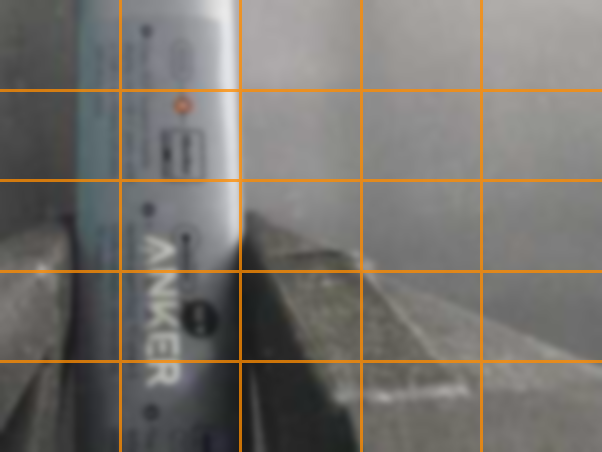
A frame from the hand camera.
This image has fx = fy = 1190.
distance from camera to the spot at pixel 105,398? 141 millimetres.
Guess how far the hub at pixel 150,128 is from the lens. 147 millimetres.
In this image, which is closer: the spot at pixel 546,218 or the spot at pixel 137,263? The spot at pixel 137,263.
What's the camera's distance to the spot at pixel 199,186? 147 millimetres.
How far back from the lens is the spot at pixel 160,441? 139 millimetres.
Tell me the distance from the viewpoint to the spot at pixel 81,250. 145 millimetres.
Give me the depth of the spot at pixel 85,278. 144 millimetres.
